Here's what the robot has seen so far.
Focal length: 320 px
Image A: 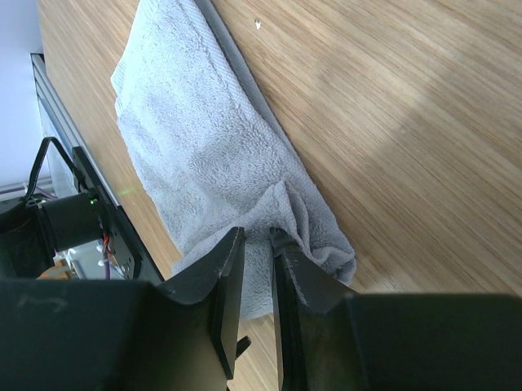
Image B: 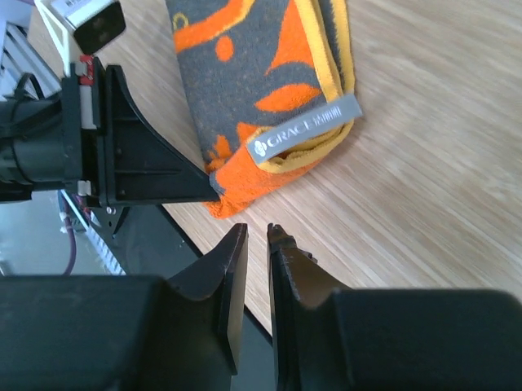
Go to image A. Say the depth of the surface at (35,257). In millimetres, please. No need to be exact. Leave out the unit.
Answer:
341
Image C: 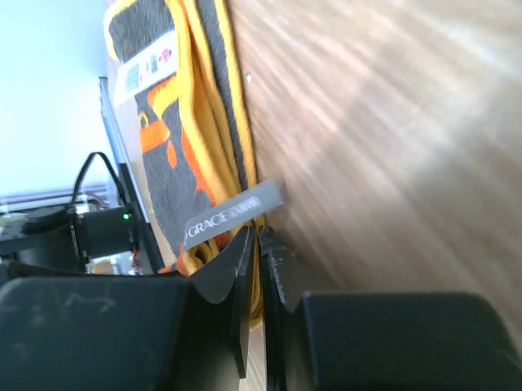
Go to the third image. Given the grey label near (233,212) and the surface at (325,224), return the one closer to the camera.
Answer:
surface at (325,224)
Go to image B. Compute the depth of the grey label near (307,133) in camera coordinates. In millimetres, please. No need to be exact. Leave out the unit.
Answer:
178
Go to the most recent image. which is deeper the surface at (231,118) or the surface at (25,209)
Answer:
surface at (25,209)
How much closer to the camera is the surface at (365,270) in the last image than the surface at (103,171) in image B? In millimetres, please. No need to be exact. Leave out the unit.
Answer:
114
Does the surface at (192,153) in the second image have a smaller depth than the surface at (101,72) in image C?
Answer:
yes
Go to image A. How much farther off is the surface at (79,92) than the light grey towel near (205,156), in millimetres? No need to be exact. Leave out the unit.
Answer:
203
